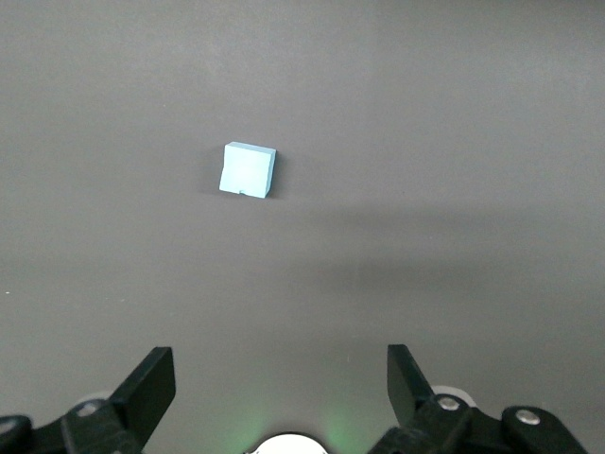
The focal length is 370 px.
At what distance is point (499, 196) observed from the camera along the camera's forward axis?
54.0 centimetres

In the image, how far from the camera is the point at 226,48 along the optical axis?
48.7 centimetres

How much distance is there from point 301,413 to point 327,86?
551mm

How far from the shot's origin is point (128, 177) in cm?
53.8

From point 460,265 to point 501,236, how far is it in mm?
74

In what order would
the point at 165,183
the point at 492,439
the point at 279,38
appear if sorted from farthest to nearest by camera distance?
the point at 165,183 > the point at 279,38 > the point at 492,439

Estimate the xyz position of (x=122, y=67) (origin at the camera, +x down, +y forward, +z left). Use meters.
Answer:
(-0.223, 0.495, 0.249)

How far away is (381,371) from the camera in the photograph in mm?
629

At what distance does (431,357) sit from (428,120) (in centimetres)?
38.9

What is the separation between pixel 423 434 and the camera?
0.089 metres

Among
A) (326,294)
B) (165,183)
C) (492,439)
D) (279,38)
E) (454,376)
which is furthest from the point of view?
(454,376)

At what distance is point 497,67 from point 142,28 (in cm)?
47.8

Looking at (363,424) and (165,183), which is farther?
(363,424)

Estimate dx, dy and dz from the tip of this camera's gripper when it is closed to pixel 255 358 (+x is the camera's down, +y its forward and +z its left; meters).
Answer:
(0.156, 0.460, 0.075)

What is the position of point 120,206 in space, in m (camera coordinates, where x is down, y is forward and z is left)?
(-0.037, 0.551, 0.279)

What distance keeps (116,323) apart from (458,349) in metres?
0.574

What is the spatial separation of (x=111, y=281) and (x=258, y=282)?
238 mm

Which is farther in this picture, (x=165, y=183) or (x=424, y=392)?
(x=165, y=183)

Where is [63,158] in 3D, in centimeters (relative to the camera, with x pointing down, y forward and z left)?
(-10.6, 53.1, 35.3)

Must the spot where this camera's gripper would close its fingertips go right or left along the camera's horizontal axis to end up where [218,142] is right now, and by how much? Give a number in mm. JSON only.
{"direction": "left", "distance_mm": 113}

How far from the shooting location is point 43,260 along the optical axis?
57.7 cm

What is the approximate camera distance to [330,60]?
0.490 meters

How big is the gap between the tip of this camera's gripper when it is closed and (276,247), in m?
0.406

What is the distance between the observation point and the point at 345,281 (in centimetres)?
58.2

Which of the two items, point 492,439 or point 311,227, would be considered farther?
point 311,227

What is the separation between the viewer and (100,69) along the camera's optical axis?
496 millimetres

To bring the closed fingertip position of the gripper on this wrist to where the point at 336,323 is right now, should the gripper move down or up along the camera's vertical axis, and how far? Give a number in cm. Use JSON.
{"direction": "down", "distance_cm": 8.9}
